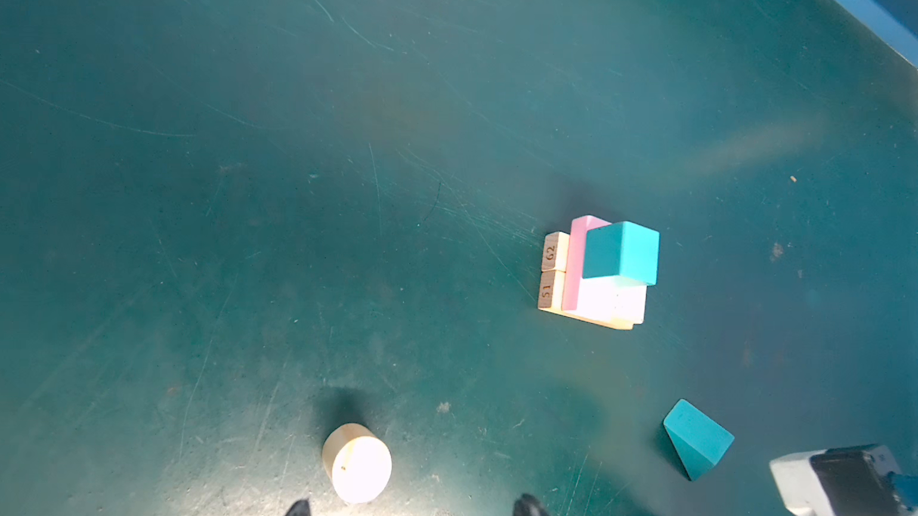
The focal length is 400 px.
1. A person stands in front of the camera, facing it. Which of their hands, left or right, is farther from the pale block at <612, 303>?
right
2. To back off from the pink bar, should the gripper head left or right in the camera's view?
left
